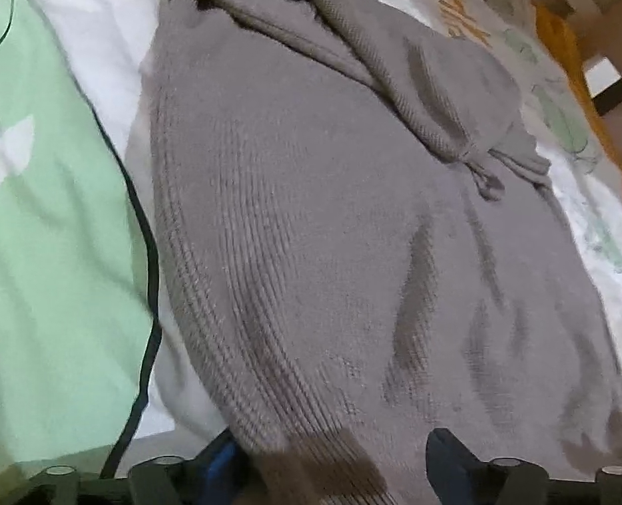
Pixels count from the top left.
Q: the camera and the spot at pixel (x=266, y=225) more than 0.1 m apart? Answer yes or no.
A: yes
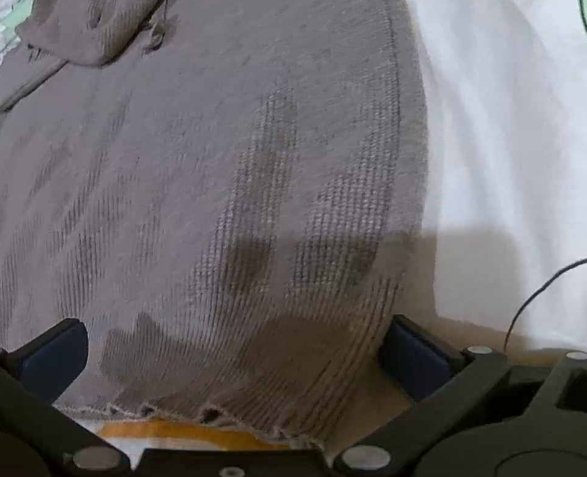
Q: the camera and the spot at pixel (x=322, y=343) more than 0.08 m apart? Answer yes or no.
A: yes
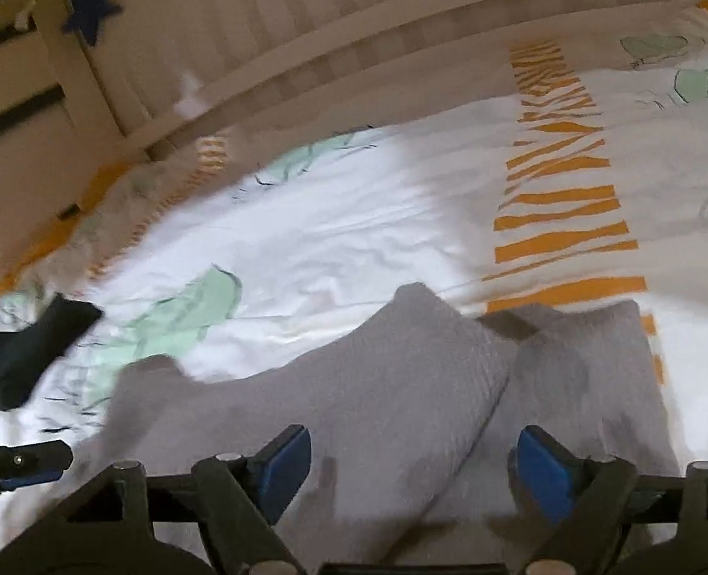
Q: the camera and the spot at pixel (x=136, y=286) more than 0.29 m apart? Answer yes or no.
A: yes
